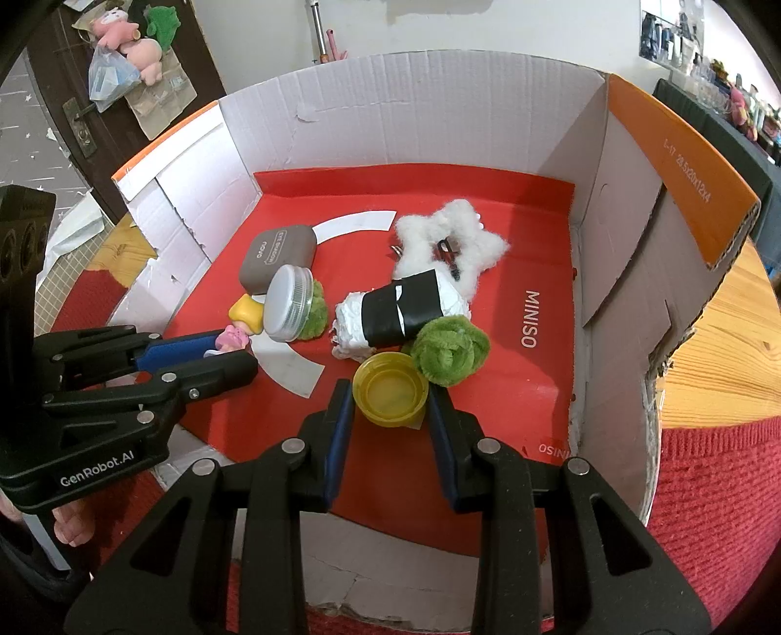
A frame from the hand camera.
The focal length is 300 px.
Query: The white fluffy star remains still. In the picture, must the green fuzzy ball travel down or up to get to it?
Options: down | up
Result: up
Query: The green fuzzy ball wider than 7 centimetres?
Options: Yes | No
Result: No
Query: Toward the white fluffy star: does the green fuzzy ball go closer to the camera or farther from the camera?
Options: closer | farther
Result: farther
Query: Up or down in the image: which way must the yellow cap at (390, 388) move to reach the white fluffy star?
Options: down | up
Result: up
